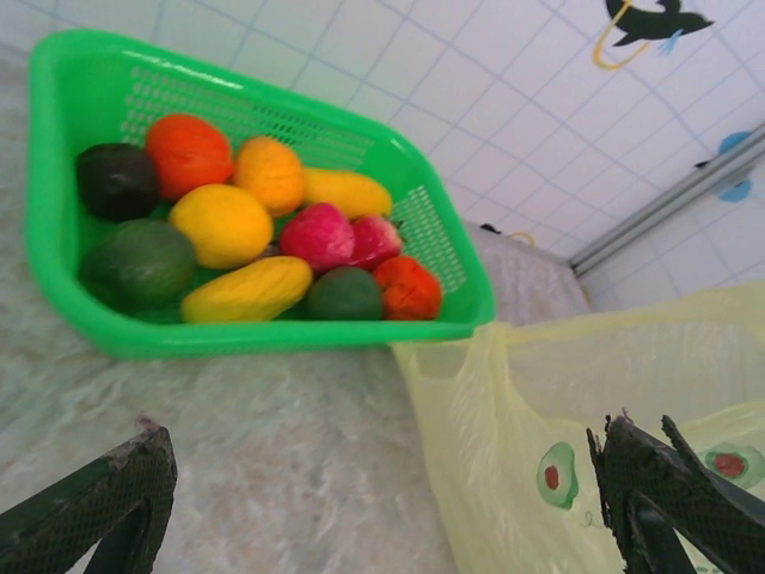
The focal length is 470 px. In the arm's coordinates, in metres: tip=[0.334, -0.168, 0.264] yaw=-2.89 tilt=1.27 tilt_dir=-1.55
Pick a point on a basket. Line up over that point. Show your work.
Basket: at (72, 280)
Where the gripper would land: below the picture
Gap right in the picture ≈ -0.085 m
Gap up in the picture ≈ 0.124 m
Picture right, in the arm's axes = (cos(yaw), sin(yaw)) = (cos(-2.89), sin(-2.89)) = (-0.969, -0.249)
Picture up, in the arm's axes = (-sin(yaw), cos(yaw)) = (0.249, -0.969)
Move = gap right * picture right + gap up * picture up = -0.085 * (-0.969, -0.249) + 0.124 * (0.249, -0.969) = (0.113, -0.099) m
Target = tip + move = (0.334, -0.168) + (0.113, -0.099) = (0.447, -0.267) m
Length of the move = sqrt(0.113^2 + (-0.099)^2) = 0.150 m
Already lined up (within 0.02 m)? 0.150 >= 0.02, so no
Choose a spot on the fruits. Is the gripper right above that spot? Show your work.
Fruits: at (250, 240)
Where the gripper would land: below the picture
Gap right in the picture ≈ 0.008 m
Gap up in the picture ≈ 0.244 m
Picture right, in the arm's axes = (cos(yaw), sin(yaw)) = (cos(-2.89), sin(-2.89)) = (-0.969, -0.249)
Picture up, in the arm's axes = (-sin(yaw), cos(yaw)) = (0.249, -0.969)
Move = gap right * picture right + gap up * picture up = 0.008 * (-0.969, -0.249) + 0.244 * (0.249, -0.969) = (0.053, -0.238) m
Target = tip + move = (0.334, -0.168) + (0.053, -0.238) = (0.387, -0.406) m
Length of the move = sqrt(0.053^2 + (-0.238)^2) = 0.244 m
Lined up (within 0.02 m)? 0.244 >= 0.02, so no
